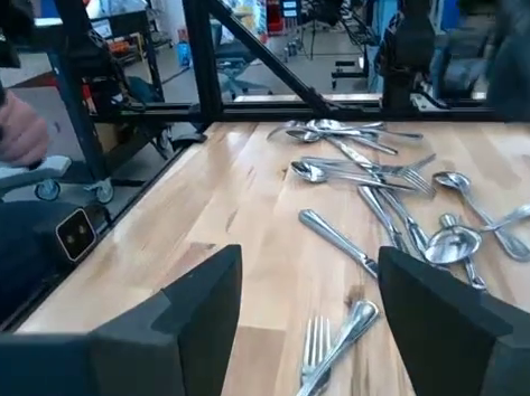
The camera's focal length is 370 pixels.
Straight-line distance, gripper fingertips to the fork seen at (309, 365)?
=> 18.0 cm.
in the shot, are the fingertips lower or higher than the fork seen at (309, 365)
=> Higher.
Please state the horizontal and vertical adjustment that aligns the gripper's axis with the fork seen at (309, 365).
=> Right 1.2 cm, down 14.7 cm.
